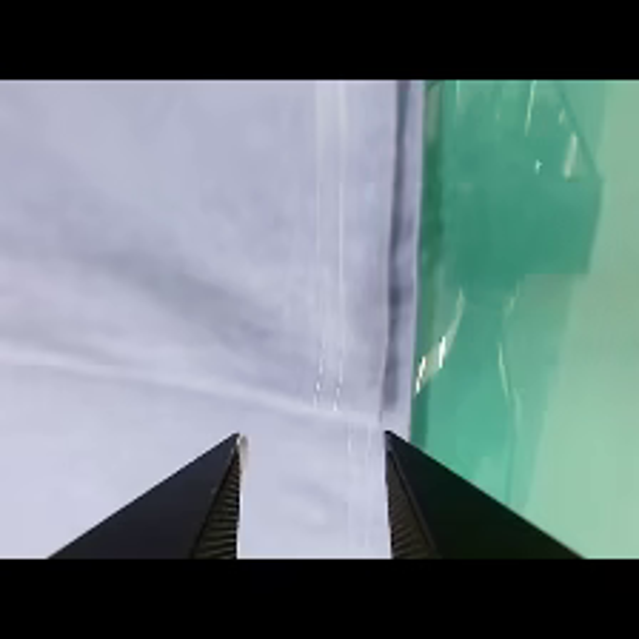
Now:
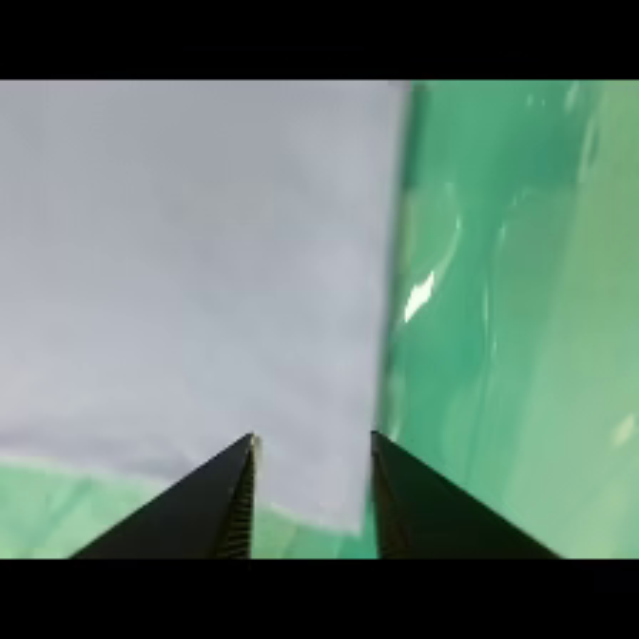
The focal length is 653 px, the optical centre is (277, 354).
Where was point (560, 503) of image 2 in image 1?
out of view
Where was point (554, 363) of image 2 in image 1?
out of view
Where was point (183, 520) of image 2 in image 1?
on the gripper
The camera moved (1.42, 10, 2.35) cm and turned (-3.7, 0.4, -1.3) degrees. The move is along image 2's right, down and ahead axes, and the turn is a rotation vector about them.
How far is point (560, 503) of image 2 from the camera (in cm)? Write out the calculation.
Match in image 1: out of view, so can't triangulate
Depth ≈ 29.4 cm
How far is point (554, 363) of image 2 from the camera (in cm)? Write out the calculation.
Match in image 1: out of view, so can't triangulate
Depth ≈ 25.8 cm
